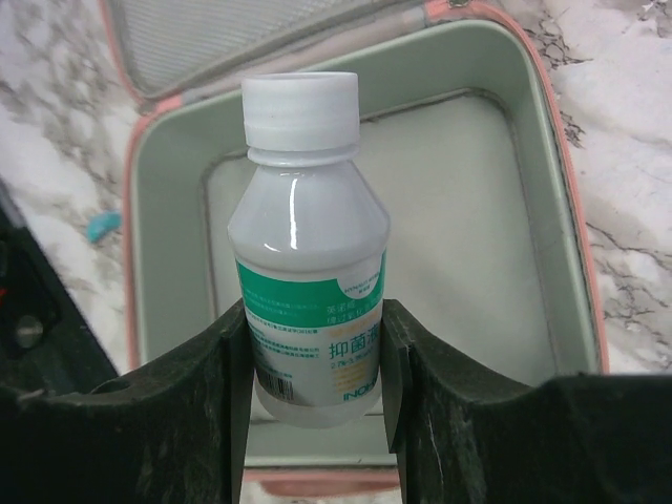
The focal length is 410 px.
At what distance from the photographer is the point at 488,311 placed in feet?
0.849

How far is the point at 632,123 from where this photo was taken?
9.94 inches

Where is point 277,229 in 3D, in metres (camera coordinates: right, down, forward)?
(-0.015, -0.006, 0.100)

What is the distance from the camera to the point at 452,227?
27.1 centimetres

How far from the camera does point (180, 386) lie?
0.235 feet

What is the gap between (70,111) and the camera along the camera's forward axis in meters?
0.403

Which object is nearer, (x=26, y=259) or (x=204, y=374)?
(x=204, y=374)

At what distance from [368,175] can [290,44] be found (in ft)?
0.326

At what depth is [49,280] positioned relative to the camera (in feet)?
1.270

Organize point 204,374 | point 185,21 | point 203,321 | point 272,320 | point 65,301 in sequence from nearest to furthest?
point 204,374, point 272,320, point 185,21, point 203,321, point 65,301

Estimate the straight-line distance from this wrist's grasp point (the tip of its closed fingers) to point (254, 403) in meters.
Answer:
0.185

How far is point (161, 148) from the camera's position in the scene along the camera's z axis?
27.6cm

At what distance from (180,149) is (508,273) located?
0.237 m

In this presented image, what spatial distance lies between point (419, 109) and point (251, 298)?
220 millimetres

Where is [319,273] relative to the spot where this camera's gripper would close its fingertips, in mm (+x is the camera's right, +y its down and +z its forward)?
(2, -13, -48)

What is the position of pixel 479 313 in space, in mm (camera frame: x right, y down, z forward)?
(89, 38, 260)

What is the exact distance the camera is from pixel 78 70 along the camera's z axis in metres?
0.405

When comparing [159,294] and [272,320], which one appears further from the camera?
[159,294]

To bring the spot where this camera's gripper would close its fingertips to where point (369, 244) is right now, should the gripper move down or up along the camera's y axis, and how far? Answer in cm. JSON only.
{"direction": "up", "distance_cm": 2.1}

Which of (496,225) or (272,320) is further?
(496,225)

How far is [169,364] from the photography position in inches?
3.38

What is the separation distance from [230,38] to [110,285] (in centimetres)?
24.1

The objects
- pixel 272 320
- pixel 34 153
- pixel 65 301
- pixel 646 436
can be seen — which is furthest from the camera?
pixel 34 153

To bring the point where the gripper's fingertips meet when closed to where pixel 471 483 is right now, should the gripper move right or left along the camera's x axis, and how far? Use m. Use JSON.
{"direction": "right", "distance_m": 0.026}

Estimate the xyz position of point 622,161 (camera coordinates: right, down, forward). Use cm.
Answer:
(17.5, -5.7, 25.2)

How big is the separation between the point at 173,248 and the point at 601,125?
0.957 feet

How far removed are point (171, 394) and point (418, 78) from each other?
238 millimetres
